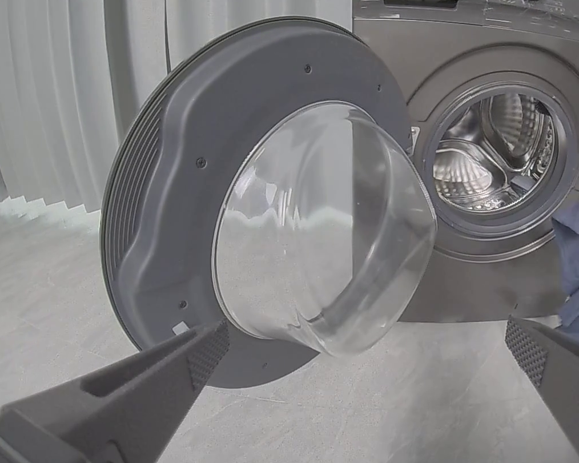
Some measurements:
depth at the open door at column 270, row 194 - 26 cm
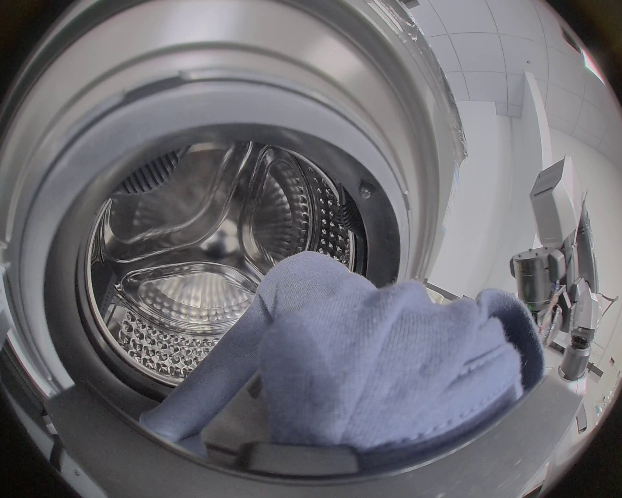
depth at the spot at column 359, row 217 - 17 cm
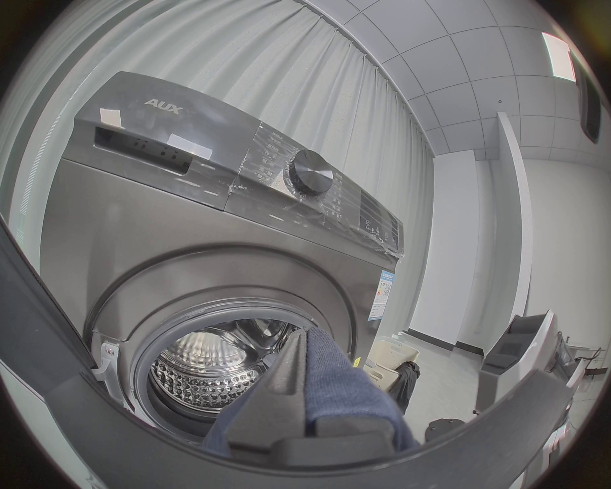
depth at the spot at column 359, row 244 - 27 cm
